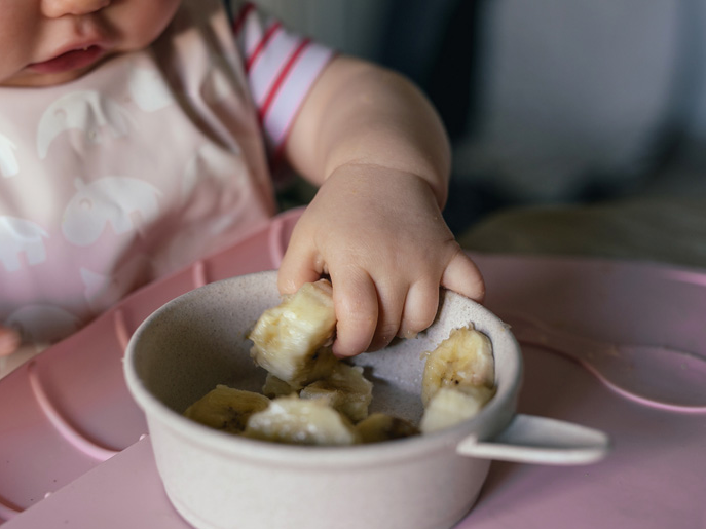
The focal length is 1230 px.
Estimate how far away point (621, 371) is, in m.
0.46
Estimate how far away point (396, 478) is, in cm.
34.3
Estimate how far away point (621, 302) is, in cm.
51.2
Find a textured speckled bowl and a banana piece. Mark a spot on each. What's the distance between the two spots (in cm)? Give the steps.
Textured speckled bowl: at (326, 477), depth ≈ 33.9 cm
Banana piece: at (301, 423), depth ≈ 36.1 cm
Gap across the image ≈ 1.4 cm
Depth gap = 36.1 − 33.9 = 2.2 cm
Distance = √(gap across the image² + depth gap²) = √(1.4² + 2.2²) = 2.6 cm
